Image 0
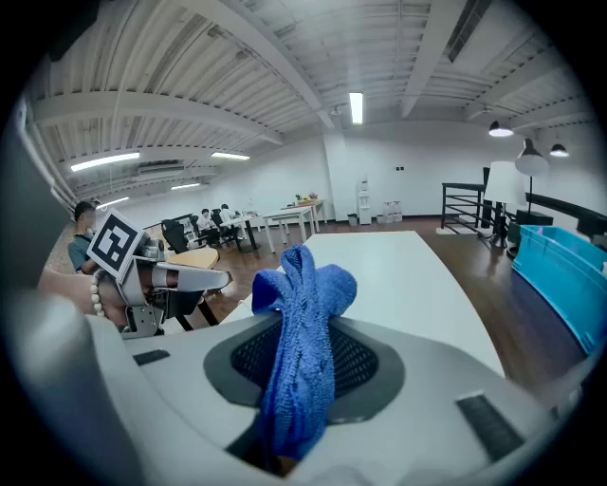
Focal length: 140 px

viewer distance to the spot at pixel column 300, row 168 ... 4.0m
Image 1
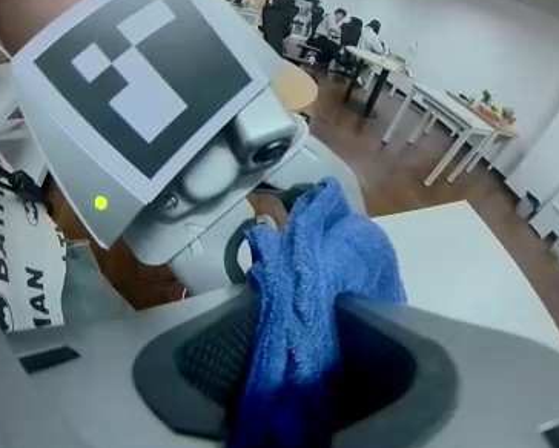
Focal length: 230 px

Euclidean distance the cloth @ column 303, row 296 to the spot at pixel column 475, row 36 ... 4.7m
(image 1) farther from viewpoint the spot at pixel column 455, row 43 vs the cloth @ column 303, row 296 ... The spot at pixel column 455, row 43
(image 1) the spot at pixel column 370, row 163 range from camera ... 2.1m
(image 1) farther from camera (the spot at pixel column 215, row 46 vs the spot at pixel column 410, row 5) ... The spot at pixel column 410, row 5
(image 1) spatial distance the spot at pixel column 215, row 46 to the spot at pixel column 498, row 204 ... 3.5m
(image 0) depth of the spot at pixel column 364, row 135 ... 3.0m
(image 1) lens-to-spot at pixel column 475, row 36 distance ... 2.1m
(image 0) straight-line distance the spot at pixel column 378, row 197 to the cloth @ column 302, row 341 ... 4.1m
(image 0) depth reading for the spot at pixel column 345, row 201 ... 3.8m
